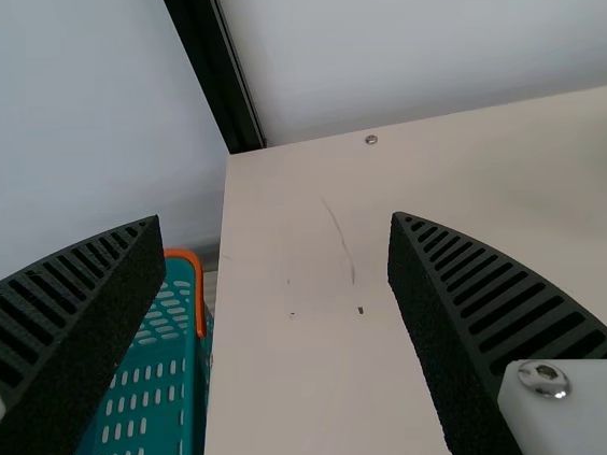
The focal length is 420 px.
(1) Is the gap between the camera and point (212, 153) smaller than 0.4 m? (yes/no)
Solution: no
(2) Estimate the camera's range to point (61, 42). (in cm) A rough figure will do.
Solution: The depth is 43 cm.
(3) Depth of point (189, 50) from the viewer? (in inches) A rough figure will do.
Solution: Looks like 16 in.
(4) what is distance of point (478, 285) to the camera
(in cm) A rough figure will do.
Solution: Roughly 10 cm.
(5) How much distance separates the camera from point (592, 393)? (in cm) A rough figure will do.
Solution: Its depth is about 6 cm.
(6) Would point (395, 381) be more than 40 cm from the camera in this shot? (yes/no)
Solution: no
